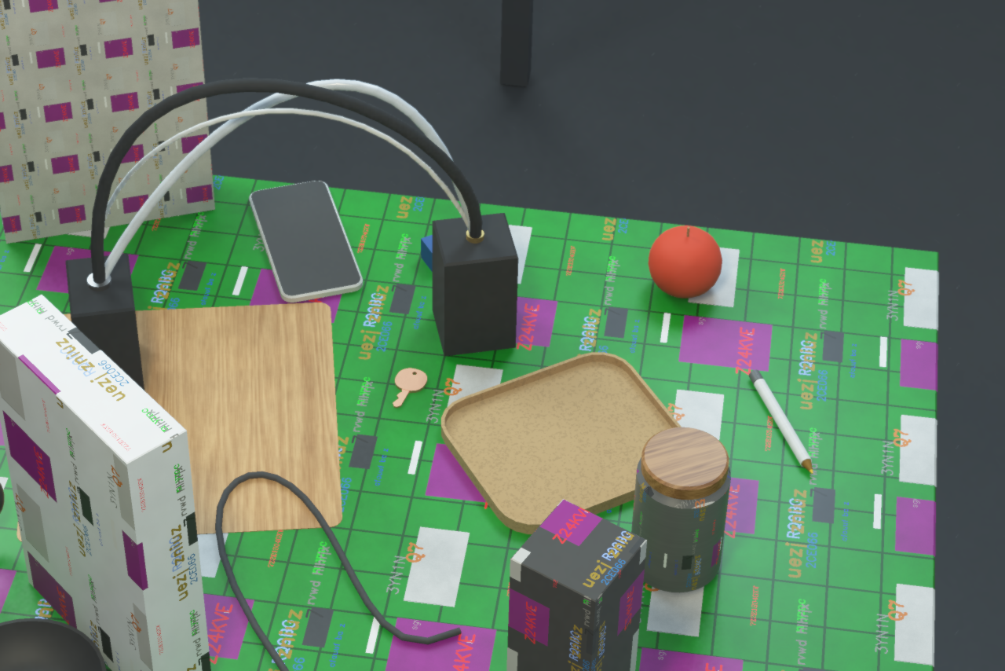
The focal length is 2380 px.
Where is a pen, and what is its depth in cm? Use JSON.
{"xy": [781, 419], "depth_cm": 206.1}
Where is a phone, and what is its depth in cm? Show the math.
Location: (305, 241)
Edge pixels: (267, 253), (343, 228)
Size in the image = √((343 - 267)² + (253 - 228)²) = 80 px
Actual size ≈ 7.7 cm
Depth = focal length · actual size / size in the image = 2380 · 7.7 / 80 = 229.1 cm
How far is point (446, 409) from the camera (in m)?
2.060
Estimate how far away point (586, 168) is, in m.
3.507
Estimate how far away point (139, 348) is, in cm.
203.6
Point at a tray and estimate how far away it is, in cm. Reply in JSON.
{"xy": [556, 438], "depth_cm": 205.0}
